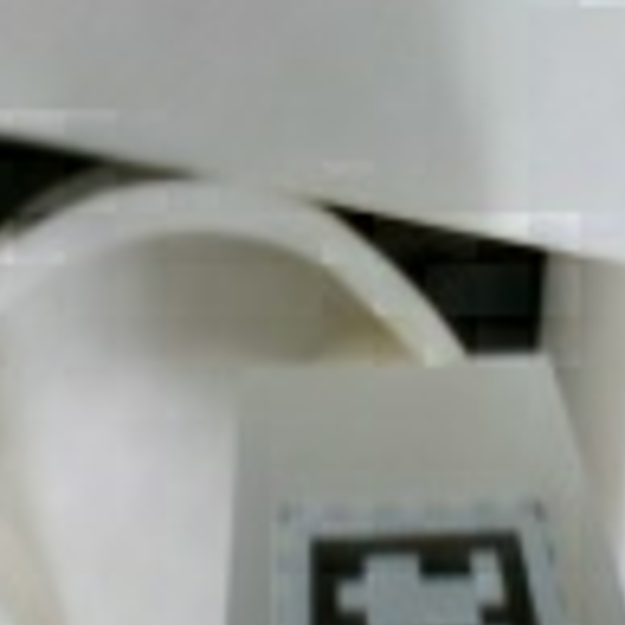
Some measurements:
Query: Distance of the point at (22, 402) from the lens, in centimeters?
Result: ~13.7 centimeters
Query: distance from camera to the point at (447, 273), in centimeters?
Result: ~15.5 centimeters
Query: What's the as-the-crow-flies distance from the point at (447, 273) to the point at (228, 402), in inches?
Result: ~1.4 inches
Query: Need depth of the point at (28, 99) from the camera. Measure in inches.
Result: ~4.4 inches
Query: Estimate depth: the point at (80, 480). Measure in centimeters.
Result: ~14.0 centimeters
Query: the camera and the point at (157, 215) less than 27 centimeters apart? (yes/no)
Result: yes
